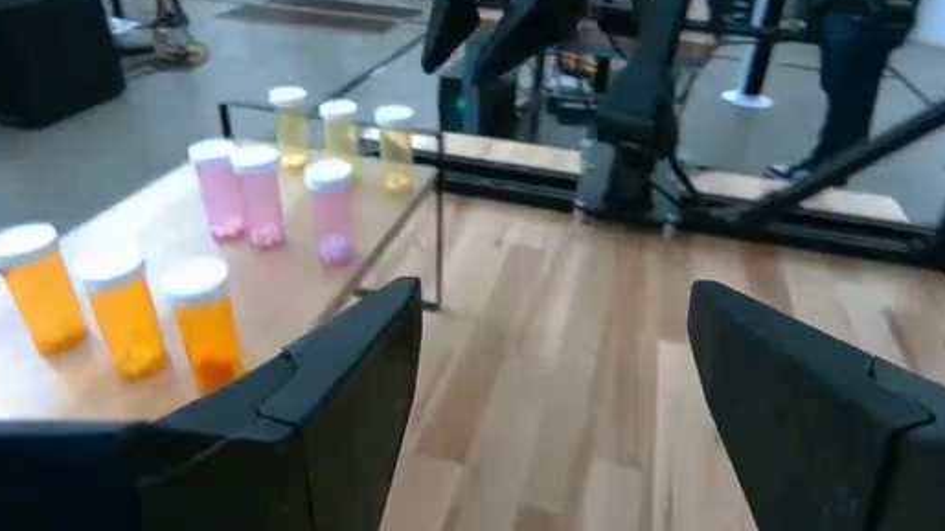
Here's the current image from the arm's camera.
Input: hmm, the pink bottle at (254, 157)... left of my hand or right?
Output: I'm going with left.
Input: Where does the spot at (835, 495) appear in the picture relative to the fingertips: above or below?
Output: The spot at (835, 495) appears below the fingertips in the picture.
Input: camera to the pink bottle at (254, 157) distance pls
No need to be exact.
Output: Close to 36 centimeters.
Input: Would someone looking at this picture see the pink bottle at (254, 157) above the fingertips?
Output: Yes.
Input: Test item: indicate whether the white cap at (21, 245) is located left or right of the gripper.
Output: Left, I think.
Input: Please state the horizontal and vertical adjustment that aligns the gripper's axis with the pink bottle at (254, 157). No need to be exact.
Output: Go 17 centimeters to the left and 4 centimeters down.
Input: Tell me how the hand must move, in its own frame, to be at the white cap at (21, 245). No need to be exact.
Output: Measured from the fingertips in the gripper's frame, the white cap at (21, 245) lies 24 centimeters to the left, 5 centimeters down and 15 centimeters forward.
